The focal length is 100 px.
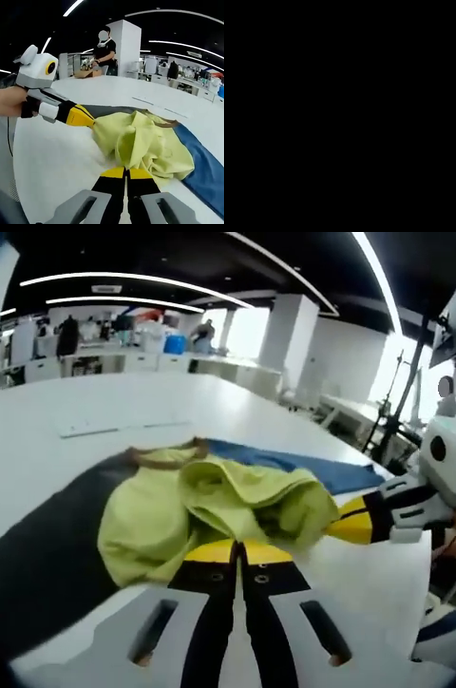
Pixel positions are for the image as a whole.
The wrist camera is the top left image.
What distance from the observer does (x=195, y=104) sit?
455 millimetres

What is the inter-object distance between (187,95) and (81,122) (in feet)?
2.669

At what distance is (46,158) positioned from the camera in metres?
0.172

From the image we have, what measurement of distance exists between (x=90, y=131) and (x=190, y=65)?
597.2 centimetres

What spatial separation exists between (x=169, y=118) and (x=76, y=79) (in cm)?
116.2

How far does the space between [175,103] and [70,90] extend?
0.719m

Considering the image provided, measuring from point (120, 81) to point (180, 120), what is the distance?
2.437 feet

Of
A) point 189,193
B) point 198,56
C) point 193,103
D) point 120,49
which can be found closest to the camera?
point 189,193

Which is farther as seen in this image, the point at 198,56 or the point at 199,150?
the point at 198,56

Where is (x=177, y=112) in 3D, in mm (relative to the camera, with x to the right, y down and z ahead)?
(285, -4, 362)

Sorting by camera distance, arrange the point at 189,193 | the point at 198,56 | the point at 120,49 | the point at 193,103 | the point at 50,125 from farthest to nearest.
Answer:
the point at 198,56 > the point at 120,49 > the point at 193,103 > the point at 50,125 > the point at 189,193

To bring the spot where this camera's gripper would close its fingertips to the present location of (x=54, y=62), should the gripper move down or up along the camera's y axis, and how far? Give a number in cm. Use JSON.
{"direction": "up", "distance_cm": 15.5}

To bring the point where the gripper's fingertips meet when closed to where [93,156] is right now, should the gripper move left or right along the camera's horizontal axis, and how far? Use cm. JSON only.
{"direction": "left", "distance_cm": 6.4}

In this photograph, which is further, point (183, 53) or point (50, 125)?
point (183, 53)

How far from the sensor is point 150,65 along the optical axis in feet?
7.040

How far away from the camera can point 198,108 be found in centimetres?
40.8

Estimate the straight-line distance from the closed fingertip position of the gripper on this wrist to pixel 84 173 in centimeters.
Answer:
9.1

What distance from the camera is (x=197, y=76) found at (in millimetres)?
3434

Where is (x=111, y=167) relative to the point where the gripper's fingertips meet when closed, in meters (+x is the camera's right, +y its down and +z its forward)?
(-0.029, 0.030, 0.035)

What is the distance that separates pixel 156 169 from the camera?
0.136 metres

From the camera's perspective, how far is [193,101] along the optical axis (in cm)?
49.9

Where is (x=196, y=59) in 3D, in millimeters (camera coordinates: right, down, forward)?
(4515, -3178, 3392)

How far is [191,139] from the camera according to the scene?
199 millimetres

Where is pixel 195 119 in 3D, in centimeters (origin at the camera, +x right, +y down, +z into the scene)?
(34.6, 2.4, 30.3)

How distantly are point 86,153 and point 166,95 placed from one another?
594 mm

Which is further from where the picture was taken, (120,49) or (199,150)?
(120,49)

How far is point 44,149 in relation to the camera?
0.197 meters
